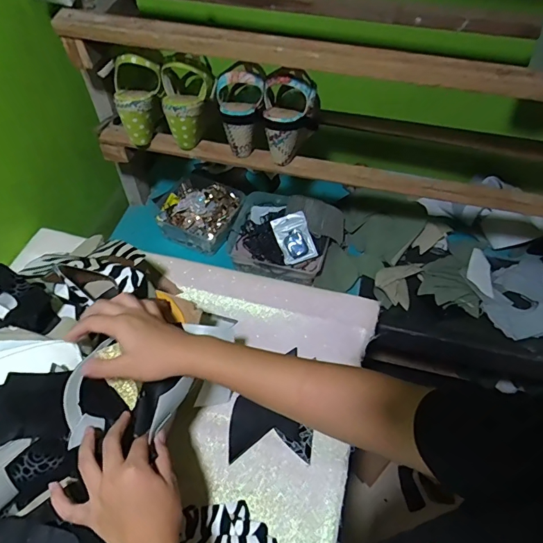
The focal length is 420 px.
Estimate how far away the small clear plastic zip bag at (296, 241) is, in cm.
85.5
